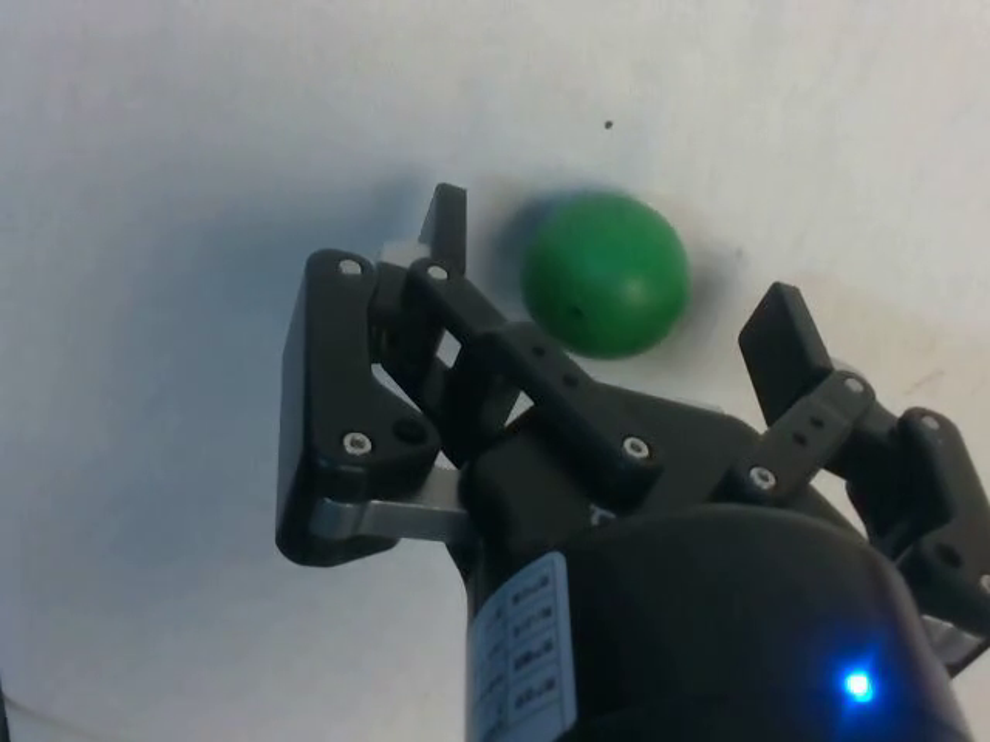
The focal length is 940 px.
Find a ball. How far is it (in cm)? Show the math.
Position in the image: (607, 275)
Edges: (520, 275), (690, 275)
Apparent size = 690 - 520 = 170 px
Real size: about 4.4 cm
Distance = focal length * real size / apparent size = 940 * 4.4 / 170 = 24.3 cm
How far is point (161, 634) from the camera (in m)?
0.384
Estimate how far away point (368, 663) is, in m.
0.399
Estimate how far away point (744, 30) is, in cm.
23.2
